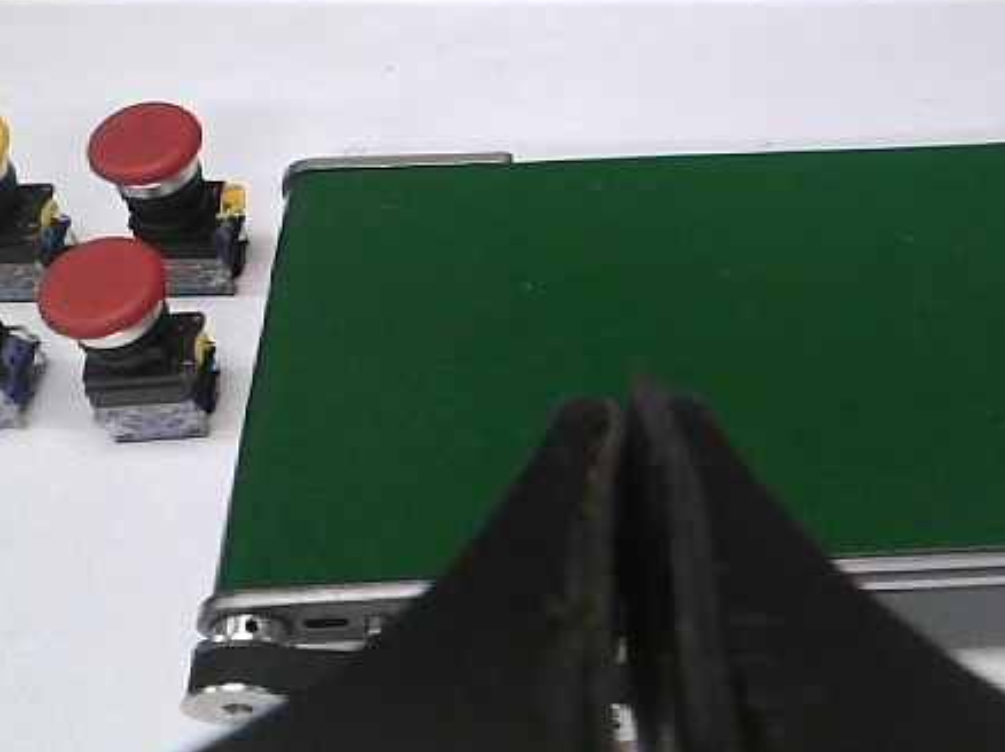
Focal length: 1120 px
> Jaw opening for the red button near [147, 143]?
38mm
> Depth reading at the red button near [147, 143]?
391mm
